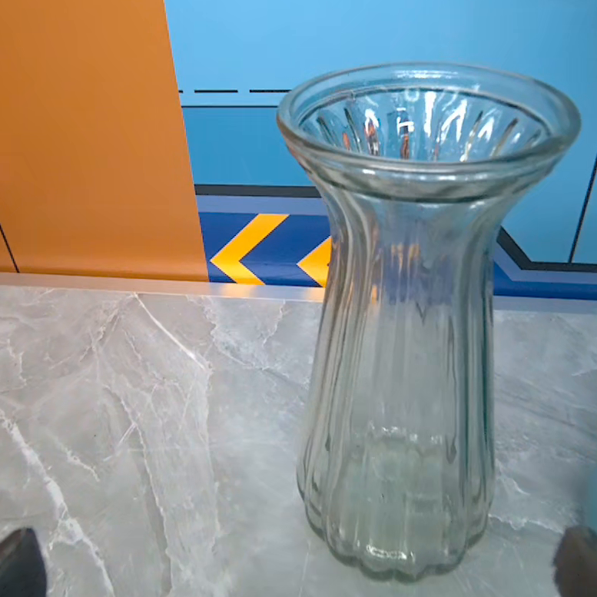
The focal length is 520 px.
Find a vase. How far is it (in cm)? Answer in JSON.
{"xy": [478, 140], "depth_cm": 19.7}
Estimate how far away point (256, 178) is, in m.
0.44
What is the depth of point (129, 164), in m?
0.45
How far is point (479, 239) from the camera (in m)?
0.17
